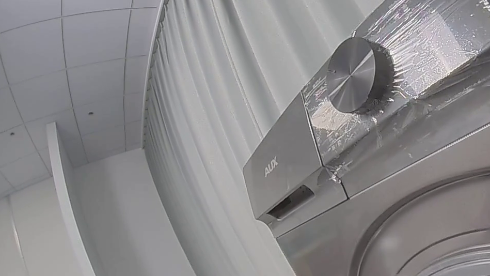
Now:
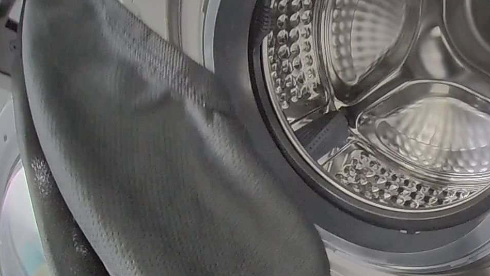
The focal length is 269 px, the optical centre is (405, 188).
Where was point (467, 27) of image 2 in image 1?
out of view
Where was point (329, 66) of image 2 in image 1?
hidden
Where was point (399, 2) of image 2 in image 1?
out of view
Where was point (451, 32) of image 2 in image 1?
out of view
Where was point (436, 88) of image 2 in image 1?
out of view
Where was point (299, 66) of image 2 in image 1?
hidden
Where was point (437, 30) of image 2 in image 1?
out of view
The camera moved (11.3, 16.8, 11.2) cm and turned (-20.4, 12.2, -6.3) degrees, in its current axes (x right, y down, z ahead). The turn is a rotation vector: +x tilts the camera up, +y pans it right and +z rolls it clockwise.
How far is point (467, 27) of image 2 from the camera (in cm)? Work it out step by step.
Same point in image 1: out of view, so can't triangulate
Depth by eye ≈ 36.2 cm
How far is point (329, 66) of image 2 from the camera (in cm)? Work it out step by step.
Same point in image 1: hidden, so can't triangulate
Depth by eye ≈ 51.3 cm
